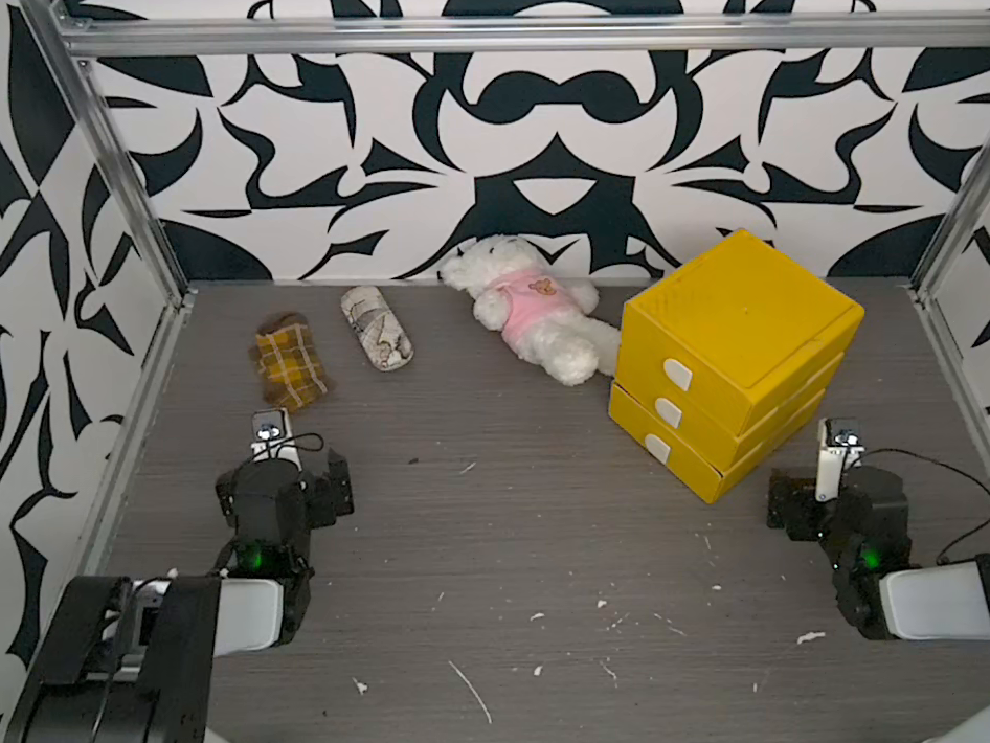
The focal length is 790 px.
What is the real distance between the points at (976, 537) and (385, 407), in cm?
69.8
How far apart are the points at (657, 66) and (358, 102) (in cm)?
38.8
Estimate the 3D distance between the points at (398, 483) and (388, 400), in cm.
12.3
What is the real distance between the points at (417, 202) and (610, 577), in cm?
59.5
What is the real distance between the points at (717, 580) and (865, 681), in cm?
18.5
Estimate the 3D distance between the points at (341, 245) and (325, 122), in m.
0.21
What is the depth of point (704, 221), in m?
1.18
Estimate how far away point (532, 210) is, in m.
1.17
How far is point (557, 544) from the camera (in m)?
0.96
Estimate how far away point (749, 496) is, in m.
1.00
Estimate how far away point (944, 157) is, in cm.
110.6
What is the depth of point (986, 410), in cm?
113.9
